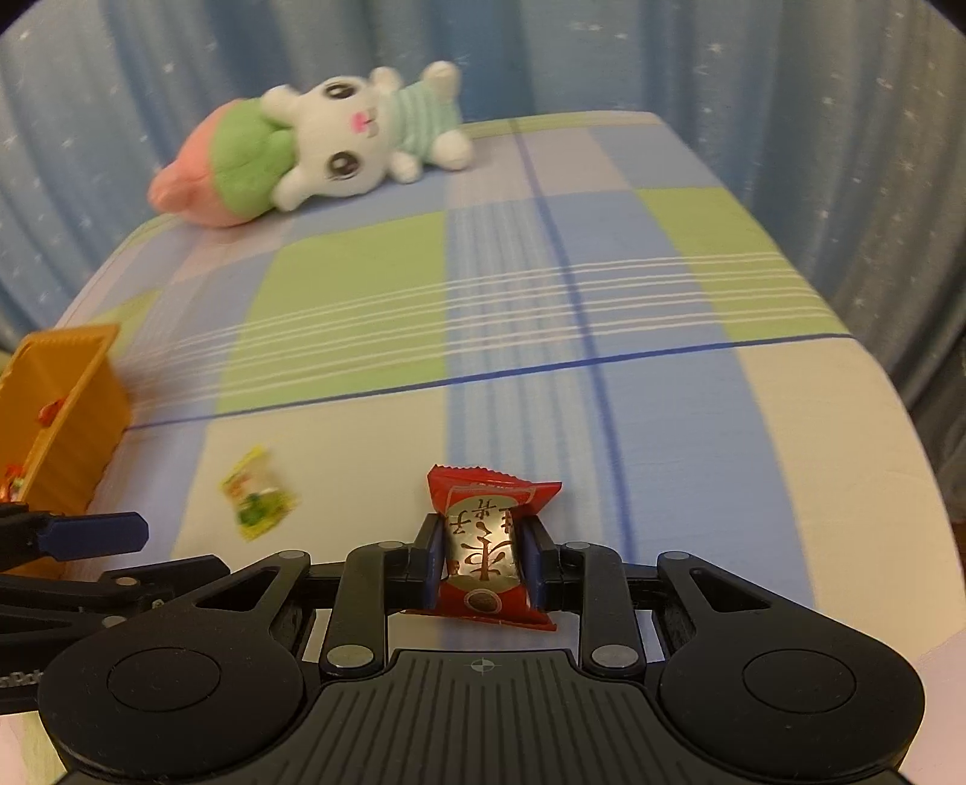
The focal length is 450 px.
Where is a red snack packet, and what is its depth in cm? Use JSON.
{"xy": [492, 547], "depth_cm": 12.4}
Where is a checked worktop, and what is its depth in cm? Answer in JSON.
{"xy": [695, 423], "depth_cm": 18.6}
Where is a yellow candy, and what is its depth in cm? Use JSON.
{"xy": [260, 502], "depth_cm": 19.1}
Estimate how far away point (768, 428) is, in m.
0.177
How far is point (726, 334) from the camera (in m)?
0.212
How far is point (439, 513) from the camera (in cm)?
13.9
